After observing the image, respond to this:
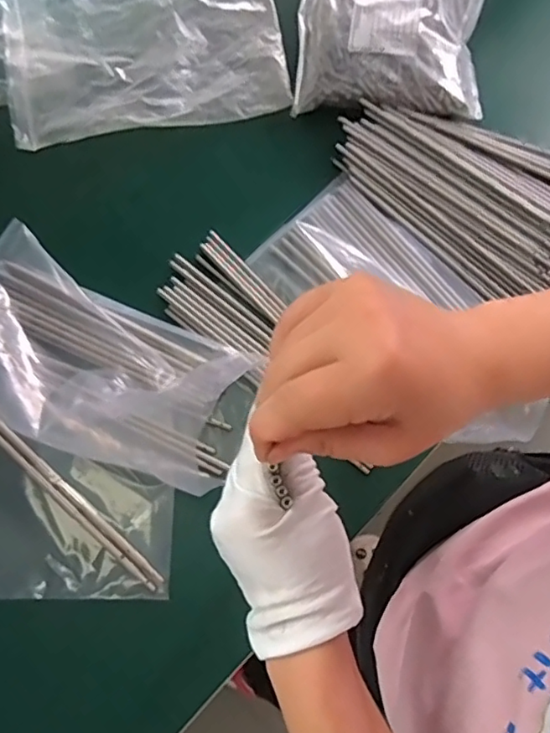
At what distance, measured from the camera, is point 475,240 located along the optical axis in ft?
1.925

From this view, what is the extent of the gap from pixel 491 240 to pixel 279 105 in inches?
10.26

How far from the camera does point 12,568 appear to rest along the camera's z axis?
1.676ft

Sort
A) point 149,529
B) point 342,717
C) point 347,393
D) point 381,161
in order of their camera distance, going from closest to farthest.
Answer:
1. point 347,393
2. point 342,717
3. point 149,529
4. point 381,161

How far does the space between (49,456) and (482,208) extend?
47.9 cm

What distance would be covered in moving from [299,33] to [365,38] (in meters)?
0.078

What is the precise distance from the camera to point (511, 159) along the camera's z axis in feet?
2.039

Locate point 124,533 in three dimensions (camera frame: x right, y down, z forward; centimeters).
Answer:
(-13.5, 15.1, 51.4)

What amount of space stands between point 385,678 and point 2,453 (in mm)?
393

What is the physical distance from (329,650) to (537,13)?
79.8 cm

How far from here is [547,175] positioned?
619 millimetres

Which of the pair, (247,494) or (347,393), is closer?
(347,393)

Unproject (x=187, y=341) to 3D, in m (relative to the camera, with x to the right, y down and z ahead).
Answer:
(-0.083, -0.022, 0.567)

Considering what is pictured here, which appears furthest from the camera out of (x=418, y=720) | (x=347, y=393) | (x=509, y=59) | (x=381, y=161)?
(x=509, y=59)

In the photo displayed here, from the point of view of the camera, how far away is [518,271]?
57.5cm

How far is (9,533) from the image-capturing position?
52.3 centimetres

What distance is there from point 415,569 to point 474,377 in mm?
229

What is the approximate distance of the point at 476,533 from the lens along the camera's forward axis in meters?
0.394

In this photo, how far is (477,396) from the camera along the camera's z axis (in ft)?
0.805

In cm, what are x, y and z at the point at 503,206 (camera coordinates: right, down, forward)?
(22.4, -15.3, 59.3)

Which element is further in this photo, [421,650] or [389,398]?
[421,650]

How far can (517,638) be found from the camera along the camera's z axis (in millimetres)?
287

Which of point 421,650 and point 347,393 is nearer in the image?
point 347,393
